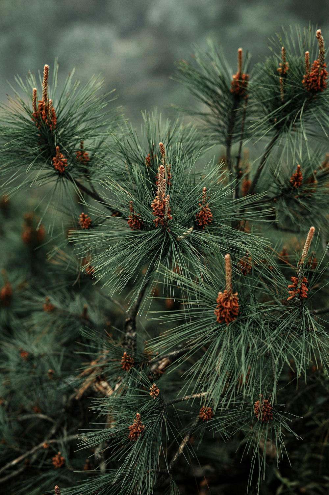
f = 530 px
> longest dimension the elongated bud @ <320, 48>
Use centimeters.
4.4
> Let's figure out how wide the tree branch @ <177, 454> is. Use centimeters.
0.7
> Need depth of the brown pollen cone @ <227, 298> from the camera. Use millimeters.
554
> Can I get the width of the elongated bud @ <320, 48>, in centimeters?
0.6
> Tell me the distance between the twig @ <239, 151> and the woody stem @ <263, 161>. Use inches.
2.1
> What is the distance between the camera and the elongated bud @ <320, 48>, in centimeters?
62.7
